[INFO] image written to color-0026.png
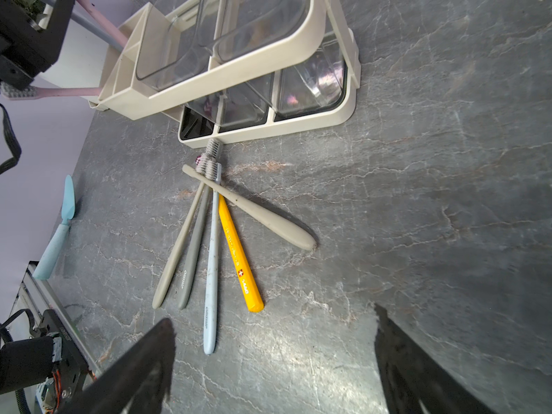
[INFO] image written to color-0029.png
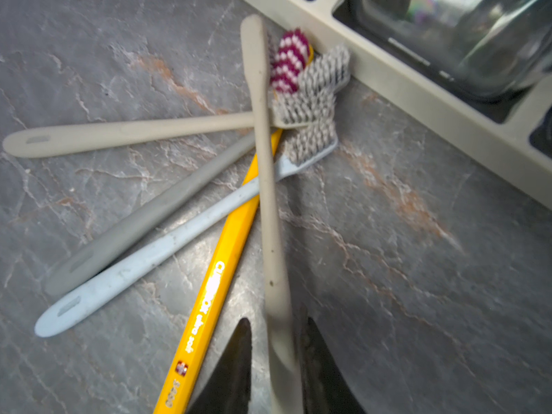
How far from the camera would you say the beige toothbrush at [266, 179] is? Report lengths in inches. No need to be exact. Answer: 4
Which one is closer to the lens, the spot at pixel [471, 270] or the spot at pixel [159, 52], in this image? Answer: spot at pixel [471, 270]
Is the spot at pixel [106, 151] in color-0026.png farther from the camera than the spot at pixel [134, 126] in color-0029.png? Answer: Yep
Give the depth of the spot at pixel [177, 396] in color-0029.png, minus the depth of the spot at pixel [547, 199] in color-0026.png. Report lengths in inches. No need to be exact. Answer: -1
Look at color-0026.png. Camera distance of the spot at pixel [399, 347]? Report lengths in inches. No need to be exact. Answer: 4
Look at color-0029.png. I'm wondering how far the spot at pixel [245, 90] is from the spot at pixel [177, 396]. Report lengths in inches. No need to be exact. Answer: 5
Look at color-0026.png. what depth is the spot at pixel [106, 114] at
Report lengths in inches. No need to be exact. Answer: 20
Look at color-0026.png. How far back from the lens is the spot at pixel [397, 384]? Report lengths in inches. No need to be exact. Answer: 6
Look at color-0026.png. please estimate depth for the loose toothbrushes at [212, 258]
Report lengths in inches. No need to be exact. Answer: 10
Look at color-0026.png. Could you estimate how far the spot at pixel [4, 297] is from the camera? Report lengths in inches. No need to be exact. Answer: 21
